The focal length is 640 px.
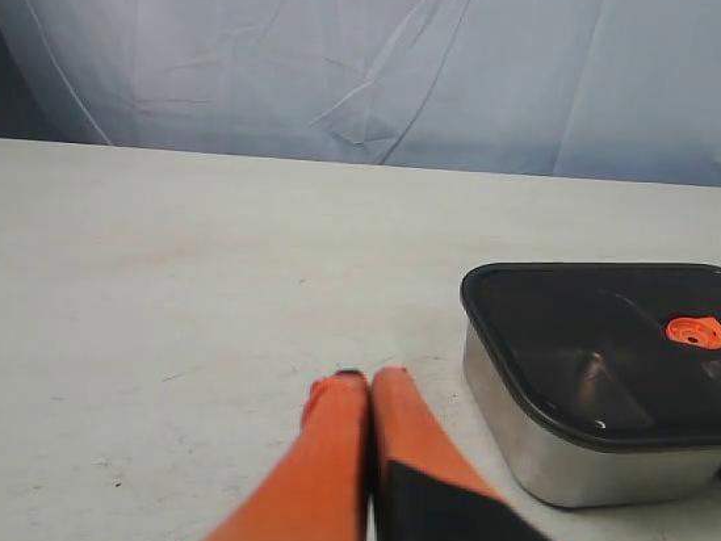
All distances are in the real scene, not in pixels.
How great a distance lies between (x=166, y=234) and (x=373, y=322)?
179 millimetres

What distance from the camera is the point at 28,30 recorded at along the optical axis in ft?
2.103

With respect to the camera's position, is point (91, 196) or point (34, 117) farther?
point (34, 117)

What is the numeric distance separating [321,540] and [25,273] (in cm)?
42.7

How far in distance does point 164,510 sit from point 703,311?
1.057 ft

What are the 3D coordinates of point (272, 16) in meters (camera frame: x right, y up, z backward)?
(-0.086, 0.247, -0.624)

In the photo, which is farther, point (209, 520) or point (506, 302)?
point (506, 302)

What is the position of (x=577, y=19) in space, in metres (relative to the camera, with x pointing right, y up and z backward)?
(0.221, 0.257, -0.657)

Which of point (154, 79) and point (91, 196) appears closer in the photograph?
point (91, 196)

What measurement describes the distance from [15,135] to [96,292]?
387mm

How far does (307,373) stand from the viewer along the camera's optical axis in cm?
39.3

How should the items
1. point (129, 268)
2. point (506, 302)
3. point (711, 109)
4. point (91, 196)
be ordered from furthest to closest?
1. point (711, 109)
2. point (91, 196)
3. point (129, 268)
4. point (506, 302)

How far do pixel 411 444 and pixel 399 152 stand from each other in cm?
65.3

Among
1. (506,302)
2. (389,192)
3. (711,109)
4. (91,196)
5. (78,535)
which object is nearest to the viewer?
(78,535)

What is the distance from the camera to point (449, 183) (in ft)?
2.160

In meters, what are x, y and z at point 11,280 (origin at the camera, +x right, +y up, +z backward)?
(-0.228, -0.006, -0.427)

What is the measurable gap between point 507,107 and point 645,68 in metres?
0.151

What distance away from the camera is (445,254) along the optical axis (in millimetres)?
533

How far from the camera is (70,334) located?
391mm

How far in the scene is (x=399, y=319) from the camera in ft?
1.475

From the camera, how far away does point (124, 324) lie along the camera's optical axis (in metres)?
0.404

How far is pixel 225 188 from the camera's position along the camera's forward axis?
0.577 m

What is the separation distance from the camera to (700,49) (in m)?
0.687
